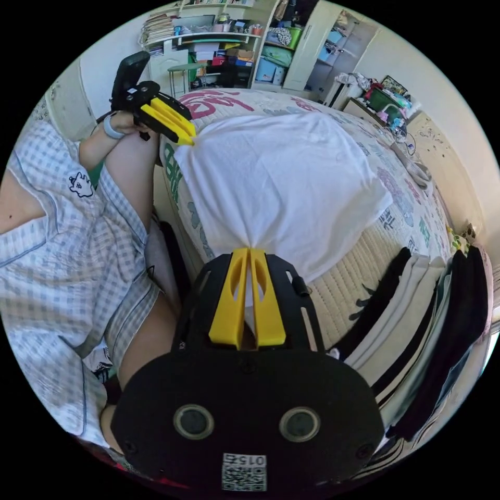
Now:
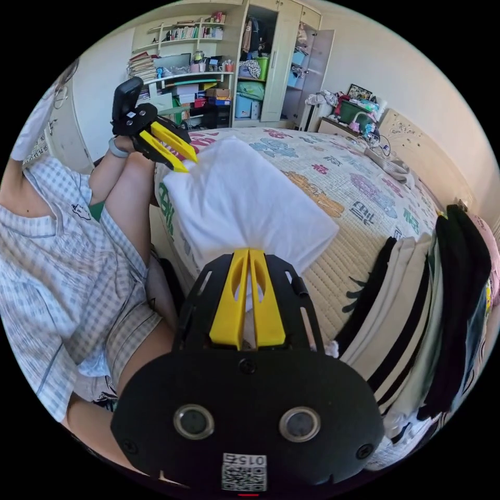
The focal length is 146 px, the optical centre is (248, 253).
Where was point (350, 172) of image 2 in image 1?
[377, 165]
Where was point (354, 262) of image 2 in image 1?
[369, 268]
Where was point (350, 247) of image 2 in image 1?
[368, 251]
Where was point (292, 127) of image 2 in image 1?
[316, 100]
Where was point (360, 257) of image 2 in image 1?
[374, 263]
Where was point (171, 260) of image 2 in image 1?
[172, 224]
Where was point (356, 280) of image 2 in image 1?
[367, 287]
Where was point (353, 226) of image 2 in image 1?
[374, 228]
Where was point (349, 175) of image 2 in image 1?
[376, 168]
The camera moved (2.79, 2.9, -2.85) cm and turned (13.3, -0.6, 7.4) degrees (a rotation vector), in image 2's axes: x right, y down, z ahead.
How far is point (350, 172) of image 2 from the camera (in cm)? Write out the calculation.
Same point in image 1: (377, 165)
Lens distortion: too large to triangulate
Depth ≈ 40.7 cm
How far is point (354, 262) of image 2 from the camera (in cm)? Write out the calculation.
Same point in image 1: (369, 268)
Lens distortion: too large to triangulate
Depth ≈ 22.4 cm
